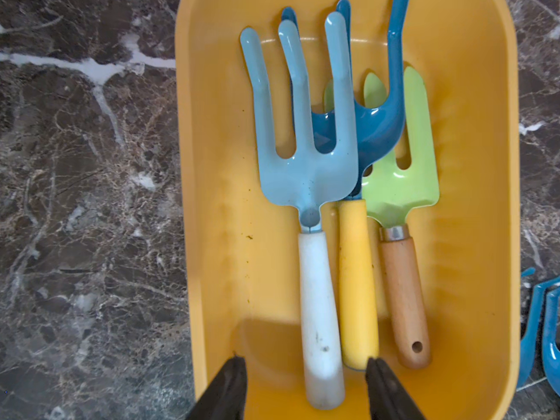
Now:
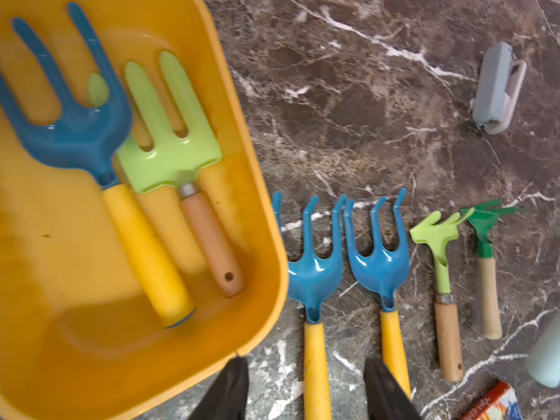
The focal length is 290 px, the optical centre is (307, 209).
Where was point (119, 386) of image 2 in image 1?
out of view
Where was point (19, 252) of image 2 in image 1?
[224, 252]
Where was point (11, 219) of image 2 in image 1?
[224, 217]
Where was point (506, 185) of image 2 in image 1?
out of view
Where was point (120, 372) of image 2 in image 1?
[286, 406]
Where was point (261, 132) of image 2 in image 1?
hidden
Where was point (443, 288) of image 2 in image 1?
out of view
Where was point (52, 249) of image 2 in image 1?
[248, 253]
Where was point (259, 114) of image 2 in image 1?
hidden
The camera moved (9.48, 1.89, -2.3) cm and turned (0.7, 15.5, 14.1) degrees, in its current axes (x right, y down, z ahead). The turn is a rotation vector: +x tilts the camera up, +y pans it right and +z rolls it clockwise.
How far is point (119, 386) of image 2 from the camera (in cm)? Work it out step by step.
Same point in image 1: out of view, so can't triangulate
Estimated depth ~ 18.2 cm
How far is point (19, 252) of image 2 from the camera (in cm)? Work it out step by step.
Same point in image 1: (224, 252)
Lens distortion: small
Corrected for the turn = (224, 252) rotated by (-0.7, -15.5, -14.1) degrees = (146, 293)
Parallax in x = 146 - 19 = 127 px
Pixels from centre = 146 - 307 = -161 px
Depth = (focal length * move right - pixels from centre * move ahead) / parallax = (290 * 9.48 - (-161) * (-2.3)) / 127 = (2749.2 - 370.3) / 127 = 2378.9 / 127 = 18.7 cm
